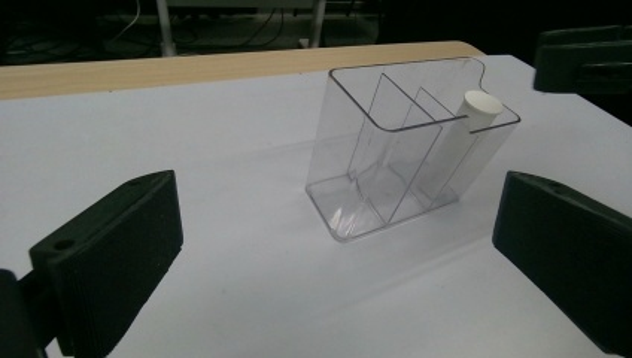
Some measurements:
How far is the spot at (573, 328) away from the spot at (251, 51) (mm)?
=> 1738 mm
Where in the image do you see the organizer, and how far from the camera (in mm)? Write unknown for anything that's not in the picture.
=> (403, 166), 190 mm
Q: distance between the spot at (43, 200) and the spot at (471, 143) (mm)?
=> 289 mm
